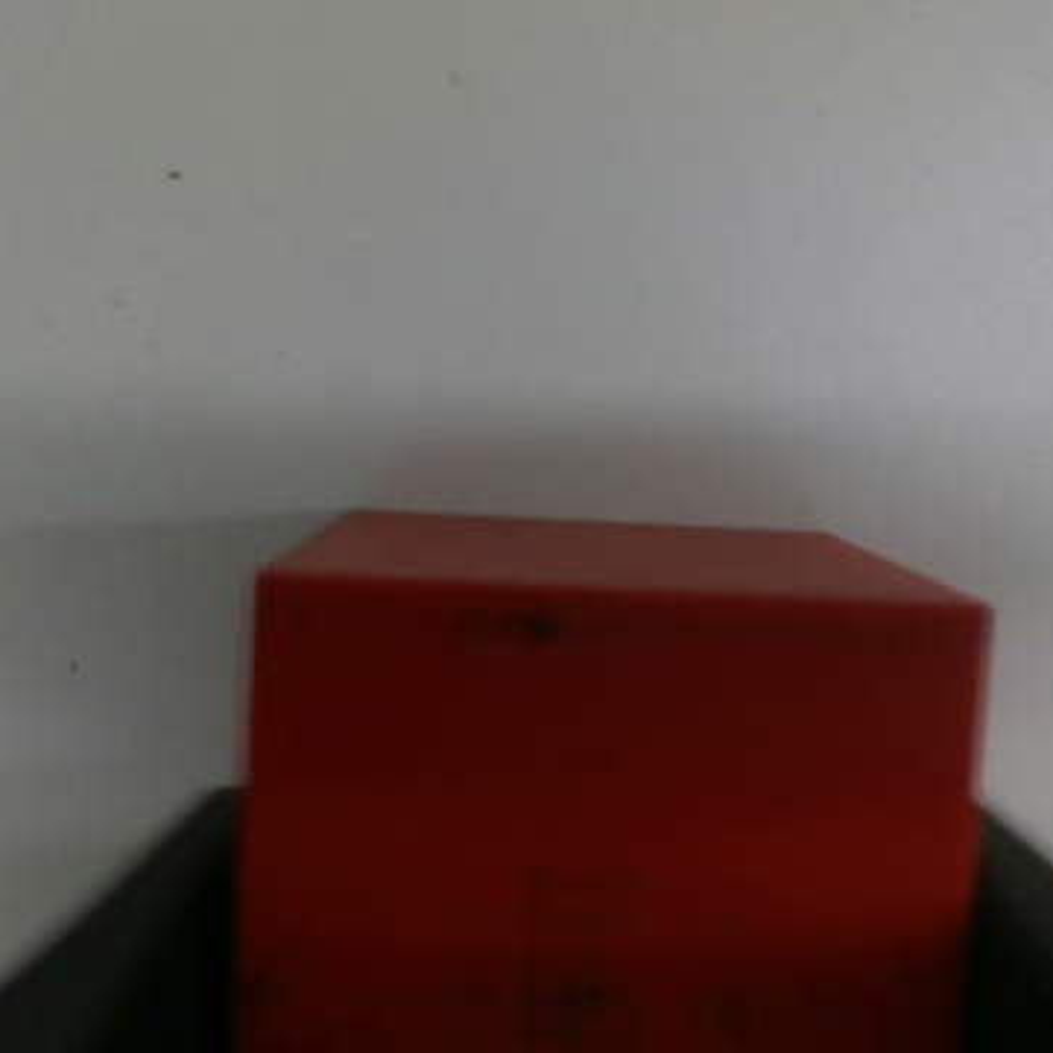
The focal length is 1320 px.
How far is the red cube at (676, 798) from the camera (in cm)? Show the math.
Actual size ≈ 5.3 cm
Edge pixels: (250, 780), (974, 811)
Apparent size = √((974 − 250)² + (811 − 780)²) = 725 px
Depth = focal length × actual size / apparent size = 1320 × 5.3 / 725 = 9.6 cm
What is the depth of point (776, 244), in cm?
13.9
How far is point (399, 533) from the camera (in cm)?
12.2
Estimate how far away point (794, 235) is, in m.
0.139
